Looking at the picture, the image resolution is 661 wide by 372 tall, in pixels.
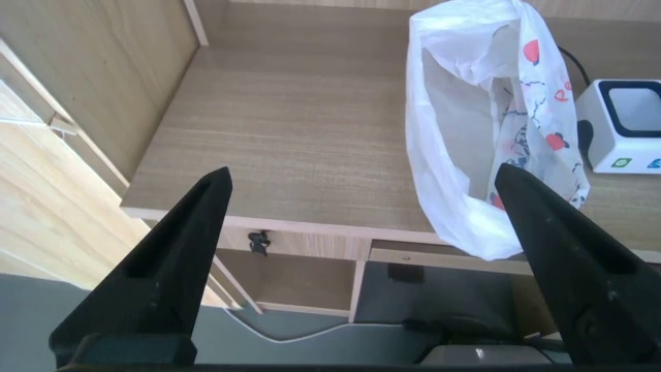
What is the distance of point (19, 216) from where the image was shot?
55.7 cm

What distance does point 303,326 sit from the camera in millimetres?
992

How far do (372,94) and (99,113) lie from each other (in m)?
0.358

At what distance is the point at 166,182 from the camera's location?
42.9cm

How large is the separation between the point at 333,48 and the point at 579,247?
0.558 m

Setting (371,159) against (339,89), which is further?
(339,89)

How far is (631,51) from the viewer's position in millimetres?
583

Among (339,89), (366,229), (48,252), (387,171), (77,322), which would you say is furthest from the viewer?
(48,252)

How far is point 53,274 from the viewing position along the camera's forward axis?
947 millimetres

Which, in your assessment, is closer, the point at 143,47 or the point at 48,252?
the point at 143,47

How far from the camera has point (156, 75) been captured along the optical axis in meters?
0.483

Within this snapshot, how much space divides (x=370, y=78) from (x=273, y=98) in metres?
0.156

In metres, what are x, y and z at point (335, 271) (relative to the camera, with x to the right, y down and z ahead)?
(0.013, 0.218, 0.956)

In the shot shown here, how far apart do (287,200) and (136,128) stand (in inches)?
9.24

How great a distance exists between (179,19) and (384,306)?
0.879 meters

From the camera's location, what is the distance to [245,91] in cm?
51.7

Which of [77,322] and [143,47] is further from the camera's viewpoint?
[143,47]

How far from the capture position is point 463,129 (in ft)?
1.543

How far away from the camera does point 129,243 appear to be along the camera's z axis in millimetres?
597

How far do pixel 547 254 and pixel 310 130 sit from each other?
0.401 meters

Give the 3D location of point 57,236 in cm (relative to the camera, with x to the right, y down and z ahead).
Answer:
(-49.8, 7.7, 61.7)

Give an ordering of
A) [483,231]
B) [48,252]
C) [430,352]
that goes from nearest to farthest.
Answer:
[483,231]
[48,252]
[430,352]

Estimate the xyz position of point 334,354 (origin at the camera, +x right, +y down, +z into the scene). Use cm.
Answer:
(1.0, 45.0, 95.2)
